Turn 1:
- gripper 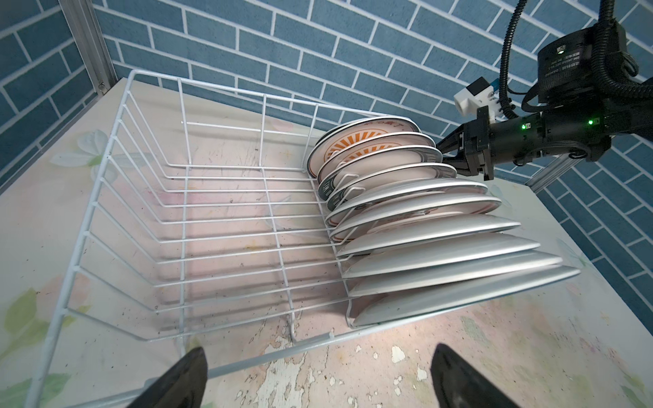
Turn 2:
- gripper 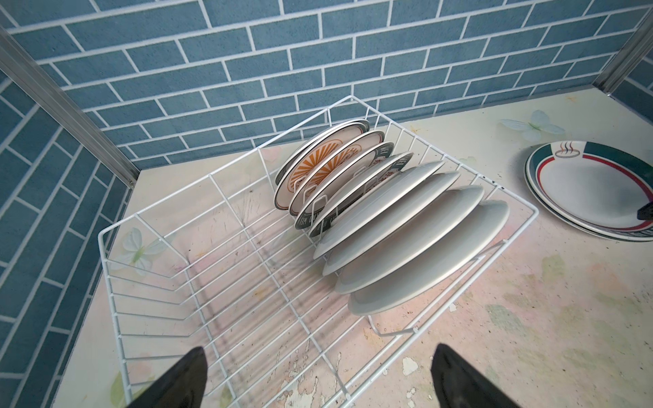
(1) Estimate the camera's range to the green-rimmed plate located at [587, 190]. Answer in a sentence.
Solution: That's 40.4 centimetres.
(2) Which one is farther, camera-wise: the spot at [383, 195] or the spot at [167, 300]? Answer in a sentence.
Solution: The spot at [167, 300], it's more distant.
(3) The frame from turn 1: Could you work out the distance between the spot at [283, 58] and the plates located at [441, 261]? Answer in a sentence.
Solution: The distance is about 47.7 centimetres.
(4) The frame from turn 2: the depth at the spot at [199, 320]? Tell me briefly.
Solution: Maybe 35.1 centimetres.
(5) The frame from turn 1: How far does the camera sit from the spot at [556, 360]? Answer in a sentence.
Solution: The spot at [556, 360] sits about 36.3 centimetres away.
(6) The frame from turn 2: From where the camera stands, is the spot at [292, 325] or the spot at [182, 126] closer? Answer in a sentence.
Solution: The spot at [292, 325] is closest.
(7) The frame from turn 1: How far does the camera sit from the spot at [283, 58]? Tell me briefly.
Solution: Somewhere near 46.7 centimetres.
